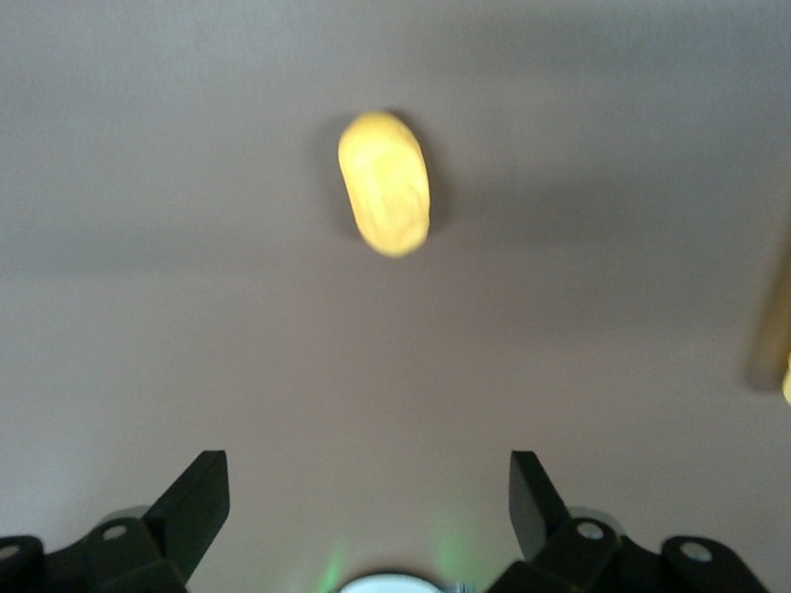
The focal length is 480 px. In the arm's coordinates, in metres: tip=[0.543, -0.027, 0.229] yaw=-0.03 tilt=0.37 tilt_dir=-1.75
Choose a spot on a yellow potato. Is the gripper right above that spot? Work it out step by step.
Yellow potato: at (383, 167)
Going straight down, the gripper lands at: (400, 255)
Offset right in the picture ≈ -0.006 m
Offset up in the picture ≈ 0.074 m
Picture right, in the arm's axes = (cos(yaw), sin(yaw)) = (cos(-0.03), sin(-0.03)) = (1.000, -0.030)
Picture up, in the arm's axes = (-sin(yaw), cos(yaw)) = (0.030, 1.000)
Move = offset right * picture right + offset up * picture up = -0.006 * (1.000, -0.030) + 0.074 * (0.030, 1.000) = (-0.004, 0.074) m
Goal = tip + move = (0.543, -0.027) + (-0.004, 0.074) = (0.539, 0.047) m
Length of the move = sqrt((-0.004)^2 + 0.074^2) = 0.074 m
Lined up (within 0.02 m)? 0.074 >= 0.02, so no
